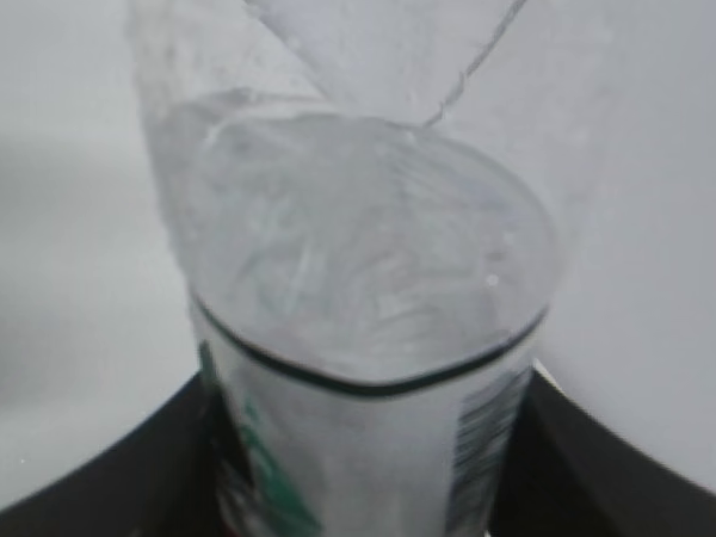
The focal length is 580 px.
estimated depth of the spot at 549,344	16 in.
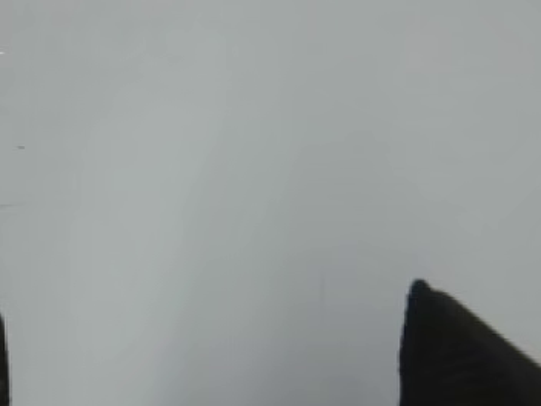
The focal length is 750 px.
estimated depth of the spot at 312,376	13 in.
